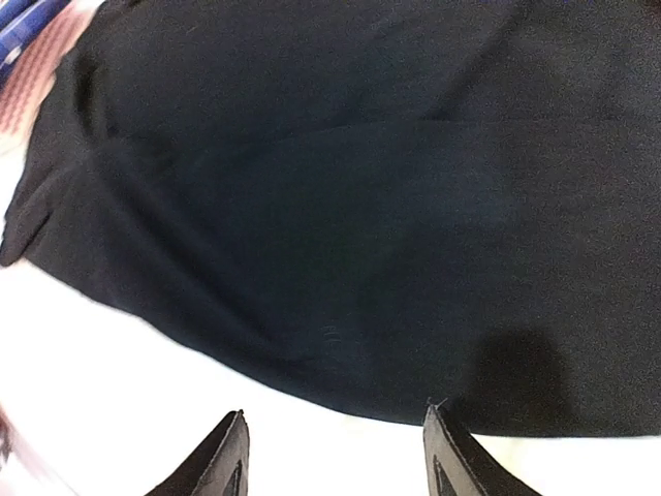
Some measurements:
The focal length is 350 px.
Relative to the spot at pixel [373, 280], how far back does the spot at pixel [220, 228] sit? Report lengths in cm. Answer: Close to 3.6cm.
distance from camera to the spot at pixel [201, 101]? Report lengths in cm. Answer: 22.7cm.
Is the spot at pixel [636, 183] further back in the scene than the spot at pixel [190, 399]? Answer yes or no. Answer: no
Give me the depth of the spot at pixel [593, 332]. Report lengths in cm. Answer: Close to 12.1cm.
